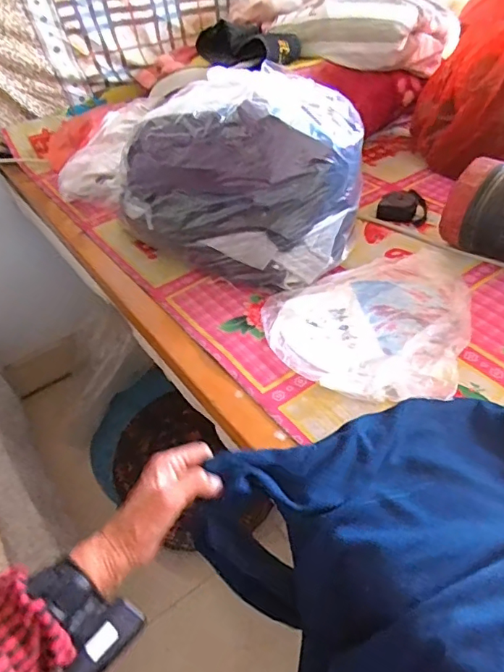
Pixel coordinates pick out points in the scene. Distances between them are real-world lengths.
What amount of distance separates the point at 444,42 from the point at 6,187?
1.014 metres

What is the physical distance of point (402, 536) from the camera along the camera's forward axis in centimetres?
44.1

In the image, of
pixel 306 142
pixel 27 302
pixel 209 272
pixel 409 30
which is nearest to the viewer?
pixel 306 142

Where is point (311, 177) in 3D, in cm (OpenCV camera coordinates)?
(7.7, -20.6, 65.8)

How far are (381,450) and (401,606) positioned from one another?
0.138m

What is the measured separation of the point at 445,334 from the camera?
616mm

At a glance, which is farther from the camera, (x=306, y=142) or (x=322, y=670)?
(x=306, y=142)

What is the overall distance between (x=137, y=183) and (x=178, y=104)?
0.120 m

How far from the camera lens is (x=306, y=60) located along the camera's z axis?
0.943 meters

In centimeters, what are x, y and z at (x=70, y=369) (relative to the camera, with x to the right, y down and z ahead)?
(-53.5, 9.9, 148.7)

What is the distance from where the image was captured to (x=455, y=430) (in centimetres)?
52.0

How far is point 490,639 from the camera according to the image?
0.383 metres

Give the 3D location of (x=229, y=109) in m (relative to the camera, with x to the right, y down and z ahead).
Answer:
(-0.028, -0.289, 0.644)

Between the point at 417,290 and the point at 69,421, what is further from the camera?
the point at 69,421

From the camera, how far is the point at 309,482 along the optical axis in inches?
18.73

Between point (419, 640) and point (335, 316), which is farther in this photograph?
point (335, 316)

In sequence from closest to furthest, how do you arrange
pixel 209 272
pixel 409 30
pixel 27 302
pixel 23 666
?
pixel 23 666 < pixel 209 272 < pixel 409 30 < pixel 27 302

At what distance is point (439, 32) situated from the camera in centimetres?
99.9

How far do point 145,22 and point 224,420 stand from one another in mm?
1067

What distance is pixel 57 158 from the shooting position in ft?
3.407

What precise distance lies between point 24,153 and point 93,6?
0.358 m

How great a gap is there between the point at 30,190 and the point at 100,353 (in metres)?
0.455

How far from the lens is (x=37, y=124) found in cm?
114.8
